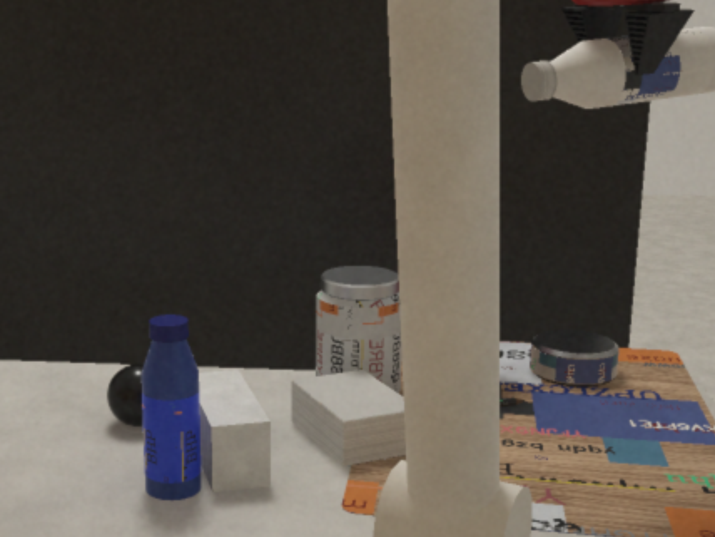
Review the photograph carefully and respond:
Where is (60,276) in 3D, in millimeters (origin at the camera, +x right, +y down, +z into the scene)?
(-410, 12, 1457)

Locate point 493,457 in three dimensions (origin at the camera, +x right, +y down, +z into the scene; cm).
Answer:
(7.1, 9.9, 57.8)

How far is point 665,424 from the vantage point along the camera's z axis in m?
1.016

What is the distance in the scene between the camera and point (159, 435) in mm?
819

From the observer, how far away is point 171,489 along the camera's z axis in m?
0.830

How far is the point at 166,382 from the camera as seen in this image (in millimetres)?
808

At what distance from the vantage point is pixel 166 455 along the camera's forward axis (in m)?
0.823

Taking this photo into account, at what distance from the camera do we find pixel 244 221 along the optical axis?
4.704ft

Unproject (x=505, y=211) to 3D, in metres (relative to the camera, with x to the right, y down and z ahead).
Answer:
(0.189, -0.073, 1.425)

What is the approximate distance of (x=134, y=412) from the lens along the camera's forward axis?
37.11 inches

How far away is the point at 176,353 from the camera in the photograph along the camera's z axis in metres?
0.811

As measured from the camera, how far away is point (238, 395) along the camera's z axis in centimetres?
90.0
